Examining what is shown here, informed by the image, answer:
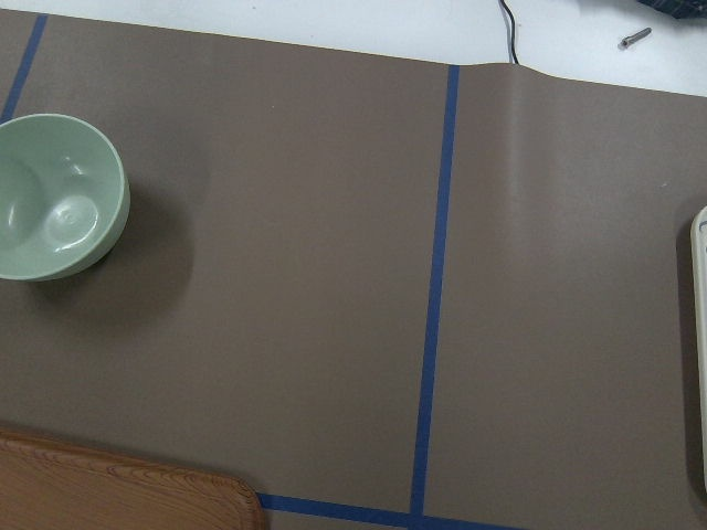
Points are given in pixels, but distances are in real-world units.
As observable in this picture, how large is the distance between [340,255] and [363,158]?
0.094 metres

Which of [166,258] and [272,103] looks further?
[272,103]

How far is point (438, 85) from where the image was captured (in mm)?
483

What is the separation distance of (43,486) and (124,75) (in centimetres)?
35.5

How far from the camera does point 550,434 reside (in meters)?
0.397

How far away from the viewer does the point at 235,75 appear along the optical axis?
48.1 cm

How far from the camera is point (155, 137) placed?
46.1 cm

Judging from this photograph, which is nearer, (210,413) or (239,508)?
(239,508)

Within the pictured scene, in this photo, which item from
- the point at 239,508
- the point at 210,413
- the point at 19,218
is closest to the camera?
the point at 239,508

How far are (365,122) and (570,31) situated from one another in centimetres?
33.7

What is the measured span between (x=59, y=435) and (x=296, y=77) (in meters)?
0.362

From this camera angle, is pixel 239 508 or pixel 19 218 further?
pixel 19 218

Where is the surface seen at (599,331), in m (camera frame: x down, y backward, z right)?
(0.052, -0.420, 0.200)

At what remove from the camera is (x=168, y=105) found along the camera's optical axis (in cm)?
47.1

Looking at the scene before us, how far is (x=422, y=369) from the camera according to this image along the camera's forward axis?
40.9 cm

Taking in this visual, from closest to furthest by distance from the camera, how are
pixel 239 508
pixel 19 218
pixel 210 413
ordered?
pixel 239 508 < pixel 210 413 < pixel 19 218

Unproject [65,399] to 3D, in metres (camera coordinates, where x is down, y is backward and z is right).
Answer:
(0.101, -0.396, -0.223)

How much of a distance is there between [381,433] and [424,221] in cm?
17.9

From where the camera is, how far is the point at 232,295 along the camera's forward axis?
422 mm

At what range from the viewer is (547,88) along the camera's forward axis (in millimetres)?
483

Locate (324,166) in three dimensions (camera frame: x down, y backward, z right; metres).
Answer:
(-0.091, -0.457, -0.027)

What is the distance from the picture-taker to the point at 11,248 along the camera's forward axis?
0.411 meters
